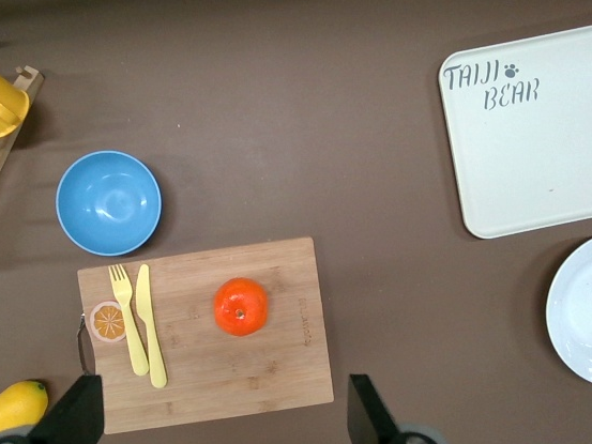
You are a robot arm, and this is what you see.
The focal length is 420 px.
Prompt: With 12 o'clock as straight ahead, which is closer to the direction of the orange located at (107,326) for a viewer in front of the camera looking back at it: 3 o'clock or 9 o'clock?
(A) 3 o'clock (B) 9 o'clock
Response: A

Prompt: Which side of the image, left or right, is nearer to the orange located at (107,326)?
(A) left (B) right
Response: A

